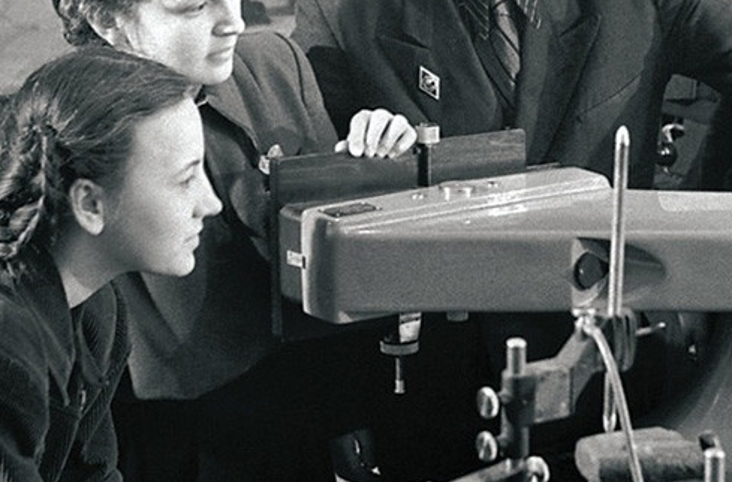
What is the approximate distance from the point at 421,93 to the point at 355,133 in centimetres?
27

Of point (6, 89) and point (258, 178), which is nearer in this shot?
point (258, 178)

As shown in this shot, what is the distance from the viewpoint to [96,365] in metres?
1.66

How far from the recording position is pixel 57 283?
1550mm

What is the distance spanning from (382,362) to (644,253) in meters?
0.64

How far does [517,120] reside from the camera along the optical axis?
229cm

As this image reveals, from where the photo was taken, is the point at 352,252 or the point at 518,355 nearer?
the point at 518,355

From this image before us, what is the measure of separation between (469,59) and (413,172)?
46 centimetres

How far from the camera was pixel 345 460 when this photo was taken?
2.29 m

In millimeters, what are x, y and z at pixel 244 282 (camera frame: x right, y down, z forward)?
(-141, 48, 2114)

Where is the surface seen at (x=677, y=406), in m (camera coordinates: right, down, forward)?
(0.33, 0.17, 1.88)

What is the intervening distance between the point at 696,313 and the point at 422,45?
572 mm

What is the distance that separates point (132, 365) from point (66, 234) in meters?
0.57

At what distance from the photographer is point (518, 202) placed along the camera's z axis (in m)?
1.77

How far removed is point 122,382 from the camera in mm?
2127

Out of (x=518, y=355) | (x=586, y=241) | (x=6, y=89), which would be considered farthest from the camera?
(x=6, y=89)

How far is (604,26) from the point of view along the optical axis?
230 centimetres

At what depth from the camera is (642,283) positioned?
1.72m

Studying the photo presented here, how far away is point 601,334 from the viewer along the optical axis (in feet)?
4.40

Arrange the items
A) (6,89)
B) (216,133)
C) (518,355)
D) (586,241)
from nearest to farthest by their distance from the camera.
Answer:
(518,355) → (586,241) → (216,133) → (6,89)

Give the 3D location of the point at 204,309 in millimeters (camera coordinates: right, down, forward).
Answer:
(-187, 79, 2106)

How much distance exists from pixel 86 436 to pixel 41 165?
0.28m

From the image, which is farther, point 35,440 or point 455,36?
point 455,36
